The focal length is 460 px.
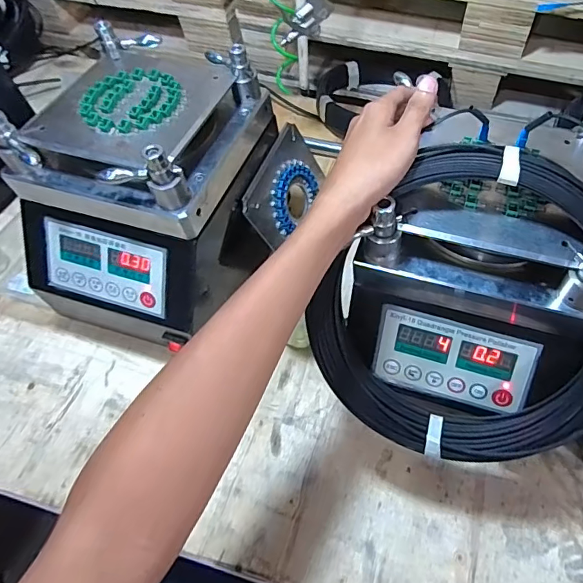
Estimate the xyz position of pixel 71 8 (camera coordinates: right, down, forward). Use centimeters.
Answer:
(-52.4, -69.9, 112.4)

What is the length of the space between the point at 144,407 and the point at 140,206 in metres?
0.23

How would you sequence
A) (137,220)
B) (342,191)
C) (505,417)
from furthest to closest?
(137,220), (505,417), (342,191)

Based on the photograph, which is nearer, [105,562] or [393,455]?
[105,562]

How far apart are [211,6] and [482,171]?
85.1cm

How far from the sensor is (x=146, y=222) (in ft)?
1.60

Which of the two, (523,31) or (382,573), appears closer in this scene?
(382,573)

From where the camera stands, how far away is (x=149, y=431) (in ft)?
1.04

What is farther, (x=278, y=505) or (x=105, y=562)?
(x=278, y=505)

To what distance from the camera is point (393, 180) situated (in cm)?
34.9

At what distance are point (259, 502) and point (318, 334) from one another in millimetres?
229

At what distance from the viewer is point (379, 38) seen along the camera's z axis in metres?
0.83

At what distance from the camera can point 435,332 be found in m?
0.44

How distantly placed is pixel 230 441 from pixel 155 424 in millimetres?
51

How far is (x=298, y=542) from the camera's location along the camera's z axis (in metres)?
0.54

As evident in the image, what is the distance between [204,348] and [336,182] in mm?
150

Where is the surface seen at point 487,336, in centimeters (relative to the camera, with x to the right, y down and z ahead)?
(18.9, 4.1, 42.1)

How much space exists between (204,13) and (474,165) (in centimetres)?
87.2

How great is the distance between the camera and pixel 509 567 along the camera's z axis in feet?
1.61

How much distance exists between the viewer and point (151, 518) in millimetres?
312

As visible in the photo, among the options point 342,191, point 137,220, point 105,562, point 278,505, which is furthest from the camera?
point 278,505

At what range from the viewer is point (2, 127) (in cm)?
48.3

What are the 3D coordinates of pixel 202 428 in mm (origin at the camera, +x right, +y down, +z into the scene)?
(-51, 82, 324)
